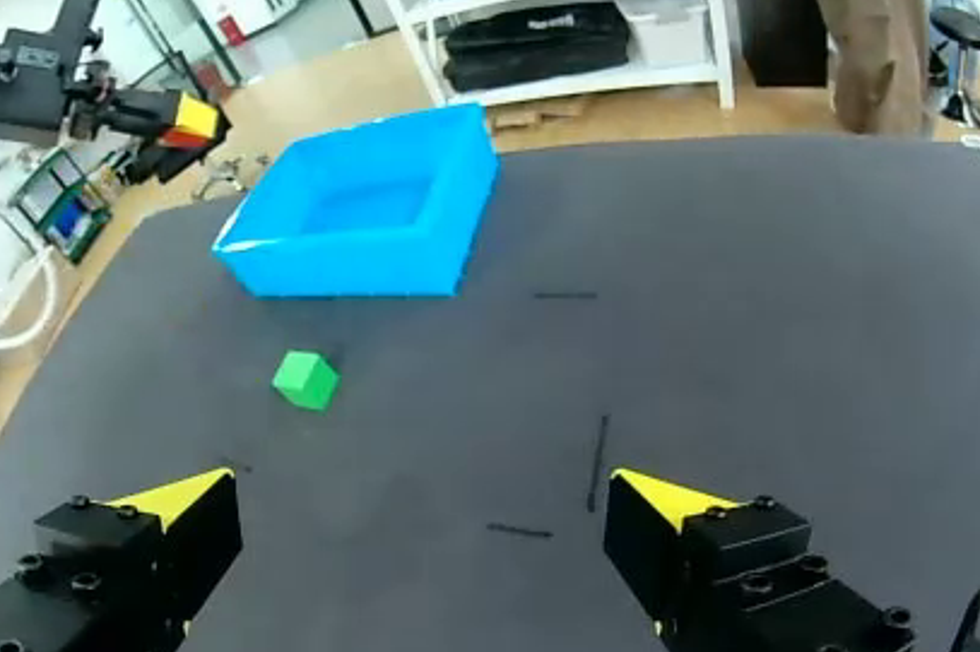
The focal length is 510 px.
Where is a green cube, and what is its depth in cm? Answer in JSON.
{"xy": [304, 378], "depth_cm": 34.7}
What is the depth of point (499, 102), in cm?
183.0
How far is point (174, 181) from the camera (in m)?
3.08
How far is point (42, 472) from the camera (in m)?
0.45
